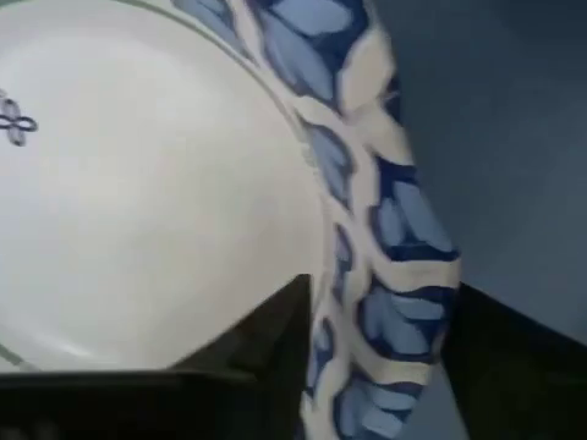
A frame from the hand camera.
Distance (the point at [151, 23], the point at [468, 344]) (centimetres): 10.7
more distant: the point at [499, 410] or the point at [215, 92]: point at [215, 92]
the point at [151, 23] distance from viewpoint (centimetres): 10.4
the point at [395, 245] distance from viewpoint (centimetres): 8.2
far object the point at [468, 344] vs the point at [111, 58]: point at [111, 58]
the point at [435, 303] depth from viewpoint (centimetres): 8.3
